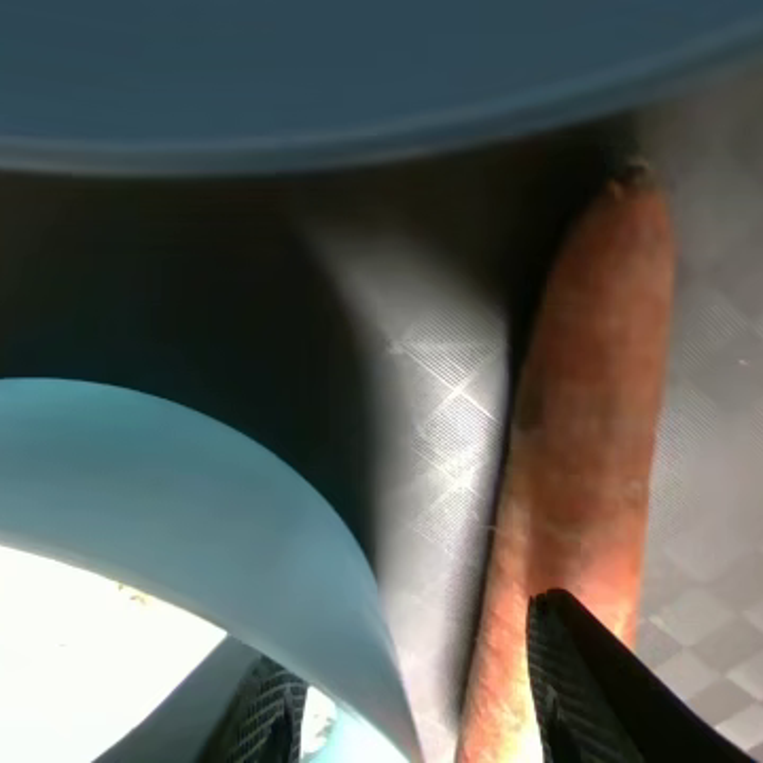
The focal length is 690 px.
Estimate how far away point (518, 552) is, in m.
0.11
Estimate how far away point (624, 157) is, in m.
0.09
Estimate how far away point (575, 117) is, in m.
0.09
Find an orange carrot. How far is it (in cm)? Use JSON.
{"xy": [569, 541], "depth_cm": 10.1}
